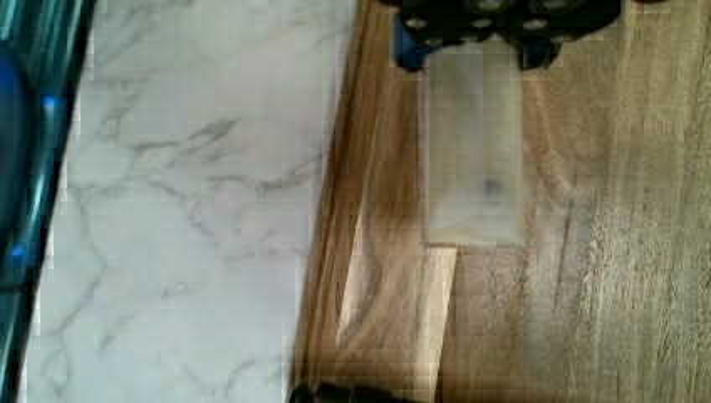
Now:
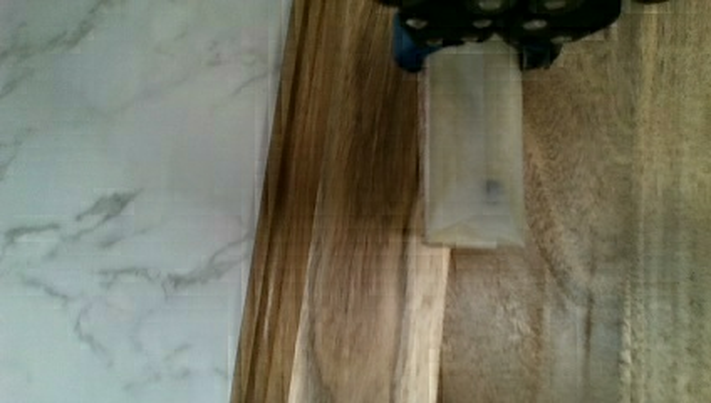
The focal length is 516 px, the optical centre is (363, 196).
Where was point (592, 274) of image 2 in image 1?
[574, 186]
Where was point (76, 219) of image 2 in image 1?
[190, 138]
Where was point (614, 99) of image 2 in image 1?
[600, 60]
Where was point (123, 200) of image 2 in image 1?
[227, 125]
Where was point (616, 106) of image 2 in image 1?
[601, 65]
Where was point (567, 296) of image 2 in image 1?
[554, 201]
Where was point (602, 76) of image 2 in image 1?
[593, 42]
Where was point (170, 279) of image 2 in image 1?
[261, 185]
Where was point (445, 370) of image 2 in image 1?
[463, 250]
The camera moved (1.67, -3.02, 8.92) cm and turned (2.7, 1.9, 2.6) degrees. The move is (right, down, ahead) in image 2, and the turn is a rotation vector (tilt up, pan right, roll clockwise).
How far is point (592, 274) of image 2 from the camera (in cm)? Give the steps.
Match in image 1: (574, 186)
Lens distortion: small
Without the rotation = (574, 186) rotated by (-2.7, -1.9, -2.6) degrees = (554, 201)
Disparity in y = 201 − 274 = -73 px
Pixels from centre = 201 − 196 = 5 px
Depth = (focal length × move down − pixels from centre × move ahead) ÷ disparity = (516 × (-3.02) − 5 × 8.92) ÷ (-73) = (-1558.32 − 44.6) ÷ (-73) = -1602.92 ÷ (-73) = 22.0 cm
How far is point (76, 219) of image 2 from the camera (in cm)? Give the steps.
Match in image 1: (190, 138)
Lens distortion: small
Without the rotation = (190, 138) rotated by (-2.7, -1.9, -2.6) degrees = (170, 170)
Disparity in x = 170 − 76 = 94 px
Pixels from centre = 170 − 363 = -193 px
Depth = (focal length × move right − pixels from centre × move ahead) ÷ disparity = (516 × 1.67 − (-193) × 8.92) ÷ 94 = (861.72 − (-1721.56)) ÷ 94 = 2583.28 ÷ 94 = 27.5 cm
